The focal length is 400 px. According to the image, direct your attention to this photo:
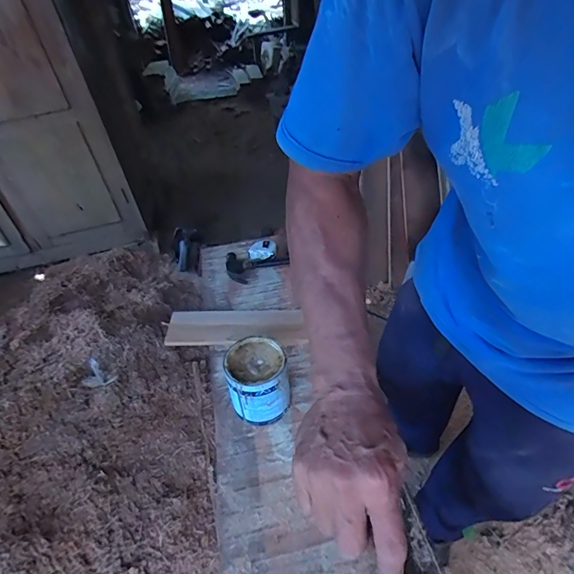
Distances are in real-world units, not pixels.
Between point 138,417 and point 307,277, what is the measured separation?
99.2 cm

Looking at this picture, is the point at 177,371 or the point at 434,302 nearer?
the point at 434,302

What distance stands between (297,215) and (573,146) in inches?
8.48

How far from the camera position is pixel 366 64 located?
276mm

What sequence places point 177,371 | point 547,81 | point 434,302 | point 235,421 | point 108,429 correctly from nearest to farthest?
1. point 547,81
2. point 434,302
3. point 235,421
4. point 108,429
5. point 177,371

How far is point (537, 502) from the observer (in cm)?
66.7

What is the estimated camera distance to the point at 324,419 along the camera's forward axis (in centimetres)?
32.6

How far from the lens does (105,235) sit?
188.1 centimetres

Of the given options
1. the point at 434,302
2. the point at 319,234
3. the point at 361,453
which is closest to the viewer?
the point at 361,453

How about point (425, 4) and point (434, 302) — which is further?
point (434, 302)

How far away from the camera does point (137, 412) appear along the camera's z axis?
3.853ft

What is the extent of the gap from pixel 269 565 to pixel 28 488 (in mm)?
677

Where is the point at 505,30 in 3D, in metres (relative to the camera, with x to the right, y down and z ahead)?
(0.116, -0.137, 0.215)

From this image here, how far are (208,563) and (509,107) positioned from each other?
1140 mm

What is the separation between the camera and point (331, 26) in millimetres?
287

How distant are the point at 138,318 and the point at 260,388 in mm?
935

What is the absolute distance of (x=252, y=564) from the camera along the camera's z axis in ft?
1.90

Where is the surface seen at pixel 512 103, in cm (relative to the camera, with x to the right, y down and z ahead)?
(13.0, -10.6, 23.3)

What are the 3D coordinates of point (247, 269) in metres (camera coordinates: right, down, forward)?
(-0.108, -0.047, 1.102)

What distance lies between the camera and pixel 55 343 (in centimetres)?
131.0

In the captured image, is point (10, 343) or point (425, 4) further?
point (10, 343)

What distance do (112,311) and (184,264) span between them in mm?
398

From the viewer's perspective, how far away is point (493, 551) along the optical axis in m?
1.01
